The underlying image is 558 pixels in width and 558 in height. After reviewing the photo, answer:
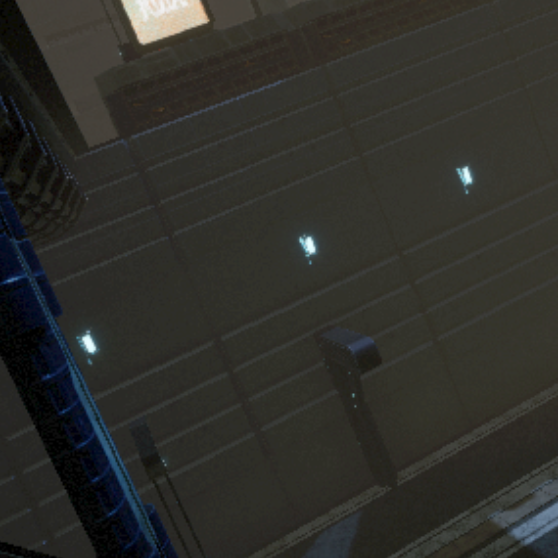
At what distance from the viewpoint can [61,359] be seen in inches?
174

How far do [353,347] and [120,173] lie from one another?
7.82 m

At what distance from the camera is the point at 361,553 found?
614 inches

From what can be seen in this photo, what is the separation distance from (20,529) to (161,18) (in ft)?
68.9

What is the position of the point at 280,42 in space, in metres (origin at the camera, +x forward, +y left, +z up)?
(18.23, -0.09, 6.99)

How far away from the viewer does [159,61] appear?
17867 millimetres

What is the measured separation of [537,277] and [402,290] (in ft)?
15.1

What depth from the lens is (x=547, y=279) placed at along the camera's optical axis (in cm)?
1965

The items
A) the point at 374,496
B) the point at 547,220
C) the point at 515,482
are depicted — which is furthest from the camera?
the point at 547,220

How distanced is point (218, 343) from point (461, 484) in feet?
24.9

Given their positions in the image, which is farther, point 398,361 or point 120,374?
point 398,361

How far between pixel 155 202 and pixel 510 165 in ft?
36.2

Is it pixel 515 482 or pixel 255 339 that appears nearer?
pixel 515 482

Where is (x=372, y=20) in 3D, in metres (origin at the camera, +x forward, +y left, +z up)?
(18.95, -2.92, 7.99)

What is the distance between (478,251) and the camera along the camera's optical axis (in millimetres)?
19115

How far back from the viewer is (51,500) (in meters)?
16.8

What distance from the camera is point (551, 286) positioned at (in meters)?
19.6

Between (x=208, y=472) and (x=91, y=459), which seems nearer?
(x=91, y=459)

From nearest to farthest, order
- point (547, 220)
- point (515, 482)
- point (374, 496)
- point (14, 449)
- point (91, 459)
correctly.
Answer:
point (91, 459) → point (515, 482) → point (14, 449) → point (374, 496) → point (547, 220)

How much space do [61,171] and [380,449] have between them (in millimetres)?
11355

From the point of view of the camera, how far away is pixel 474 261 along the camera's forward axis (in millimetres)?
19039

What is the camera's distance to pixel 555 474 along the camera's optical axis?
1514 cm

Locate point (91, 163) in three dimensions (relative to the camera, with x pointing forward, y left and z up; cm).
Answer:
(1678, 494, 309)
